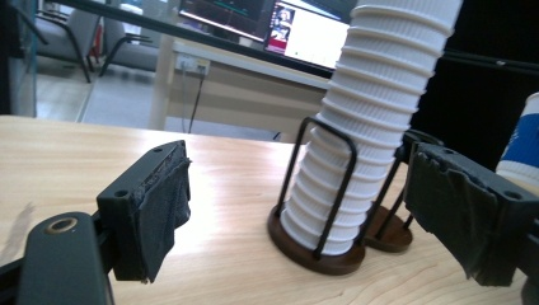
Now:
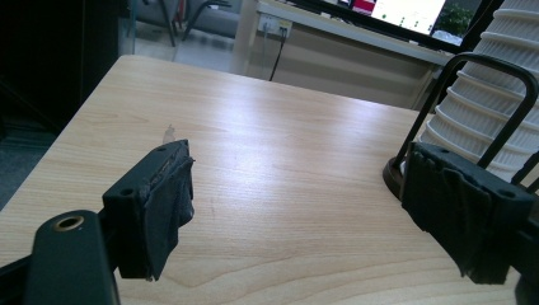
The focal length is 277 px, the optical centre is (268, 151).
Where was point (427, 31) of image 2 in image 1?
[334, 65]
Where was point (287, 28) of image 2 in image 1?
[206, 66]
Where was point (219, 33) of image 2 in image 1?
[141, 68]
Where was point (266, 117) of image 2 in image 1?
hidden
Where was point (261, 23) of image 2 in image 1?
[178, 62]
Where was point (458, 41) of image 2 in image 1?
hidden
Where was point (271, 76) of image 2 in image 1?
[193, 113]
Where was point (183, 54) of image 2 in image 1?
[101, 90]
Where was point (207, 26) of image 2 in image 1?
[128, 61]
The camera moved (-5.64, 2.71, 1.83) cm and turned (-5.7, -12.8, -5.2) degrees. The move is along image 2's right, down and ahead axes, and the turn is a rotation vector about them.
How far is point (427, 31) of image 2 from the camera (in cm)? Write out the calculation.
In image 1: (334, 65)
Lens distortion: small
Without the rotation = (334, 65) rotated by (5.7, 12.8, 5.2) degrees = (419, 35)
Disparity in x = 419 - 427 = -8 px, too small to triangulate
Estimated depth ≈ 191.2 cm
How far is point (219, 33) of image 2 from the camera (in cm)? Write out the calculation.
In image 1: (141, 68)
Lens distortion: small
Without the rotation = (141, 68) rotated by (5.7, 12.8, 5.2) degrees = (216, 36)
Disparity in x = 216 - 219 = -3 px, too small to triangulate
Estimated depth ≈ 342.1 cm
